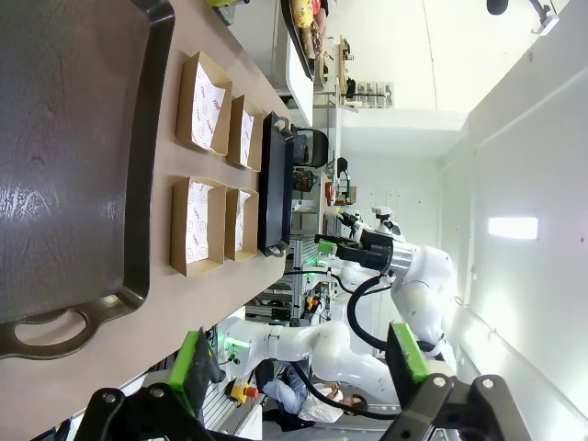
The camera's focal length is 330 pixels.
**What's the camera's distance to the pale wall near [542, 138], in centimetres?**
219.9 cm

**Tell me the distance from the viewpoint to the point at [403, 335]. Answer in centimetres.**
11.6 cm

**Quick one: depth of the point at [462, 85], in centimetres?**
391.6 cm

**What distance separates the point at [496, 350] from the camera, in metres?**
2.543 m

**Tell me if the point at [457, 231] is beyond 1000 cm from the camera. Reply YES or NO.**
NO

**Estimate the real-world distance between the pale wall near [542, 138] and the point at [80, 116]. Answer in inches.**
121.7 in

